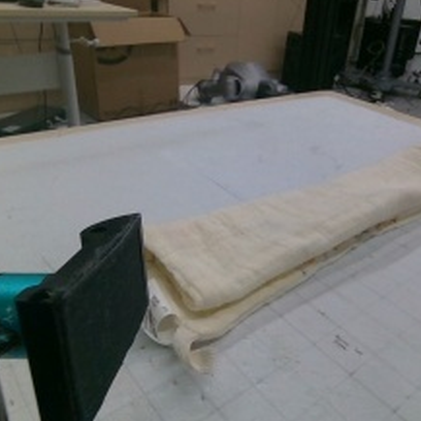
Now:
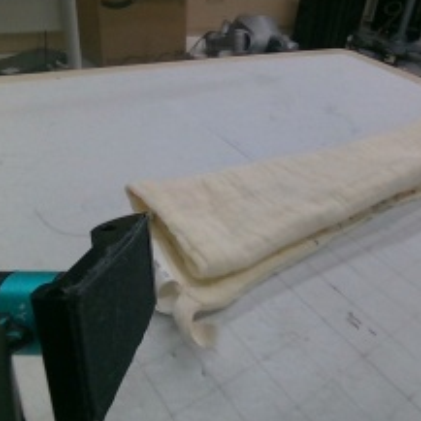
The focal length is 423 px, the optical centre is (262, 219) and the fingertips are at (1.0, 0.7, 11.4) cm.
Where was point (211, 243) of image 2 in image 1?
[205, 278]
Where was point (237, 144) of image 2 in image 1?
[228, 187]
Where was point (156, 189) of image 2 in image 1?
[153, 232]
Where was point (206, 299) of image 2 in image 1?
[203, 330]
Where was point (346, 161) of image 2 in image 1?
[328, 197]
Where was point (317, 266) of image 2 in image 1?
[305, 295]
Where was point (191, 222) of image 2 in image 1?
[186, 260]
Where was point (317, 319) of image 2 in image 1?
[306, 343]
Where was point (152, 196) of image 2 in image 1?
[150, 240]
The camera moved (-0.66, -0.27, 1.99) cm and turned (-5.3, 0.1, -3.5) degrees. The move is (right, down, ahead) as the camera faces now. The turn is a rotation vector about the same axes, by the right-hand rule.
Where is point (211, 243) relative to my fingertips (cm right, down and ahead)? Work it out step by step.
In image 1: (205, 278)
Lens distortion: small
Without the rotation = (205, 278) rotated by (5.3, -0.1, 3.5) degrees = (202, 235)
Disparity in x = 202 - 211 = -9 px, too small to triangulate
Depth ~ 19.5 cm
Right of the camera = (x - centre x) * depth / focal length = (211 - 262) * 19.5 / 423 = -2.4 cm
Down from the camera = (y - centre y) * depth / focal length = (243 - 219) * 19.5 / 423 = 1.1 cm
Offset = (right, down, depth) - fingertips = (-2.4, 1.1, 19.5) - (1.0, 0.7, 11.4) = (-3.4, 0.4, 8.1) cm
Between the fingers? no
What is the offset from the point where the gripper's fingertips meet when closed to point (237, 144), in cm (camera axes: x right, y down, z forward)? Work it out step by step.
In image 1: (228, 187)
Lens distortion: small
Without the rotation = (228, 187) rotated by (5.3, -0.1, 3.5) degrees = (230, 145)
Disparity in x = 230 - 237 = -7 px, too small to triangulate
Depth ~ 32.4 cm
Right of the camera = (x - centre x) * depth / focal length = (237 - 262) * 32.4 / 423 = -1.9 cm
Down from the camera = (y - centre y) * depth / focal length = (144 - 219) * 32.4 / 423 = -5.7 cm
Offset = (right, down, depth) - fingertips = (-1.9, -5.7, 32.4) - (1.0, 0.7, 11.4) = (-2.9, -6.4, 21.0) cm
Between the fingers? no
